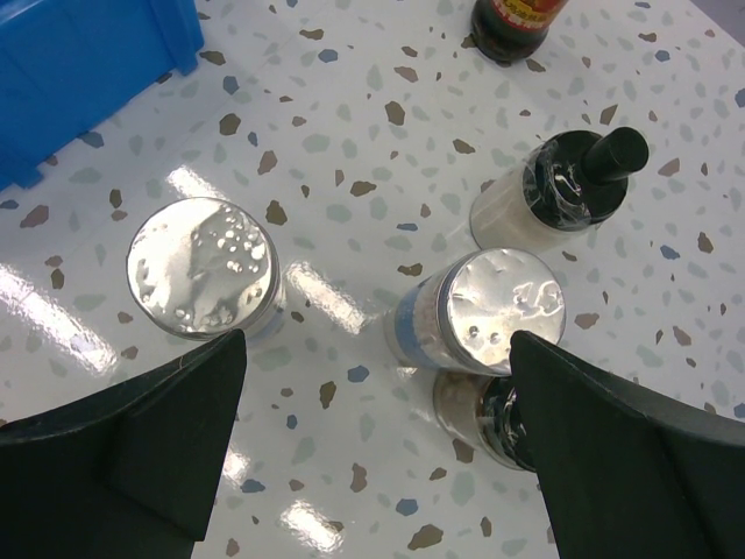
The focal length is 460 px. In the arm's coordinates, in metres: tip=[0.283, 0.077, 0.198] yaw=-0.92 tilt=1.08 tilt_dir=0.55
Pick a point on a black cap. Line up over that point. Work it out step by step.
Black cap: pixel (569, 186)
Spot straight below the gripper: (333, 361)
Offset right in the image ≈ 0.123 m
Offset up in the image ≈ 0.094 m
Image right, in the arm's axes = (cos(yaw), sin(yaw)) = (cos(-0.92), sin(-0.92)) = (0.606, -0.796)
Image up, in the arm's axes = (-sin(yaw), cos(yaw)) = (0.796, 0.606)
Move = offset right × image right + offset up × image up = 0.123 × (0.606, -0.796) + 0.094 × (0.796, 0.606) = (0.149, -0.041) m
Target = tip + move = (0.283, 0.077) + (0.149, -0.041) = (0.432, 0.036) m
Distance to move = √(0.149² + (-0.041)²) = 0.155 m
Lined up before moving (within 0.02 m)? 0.155 ≥ 0.02, so no
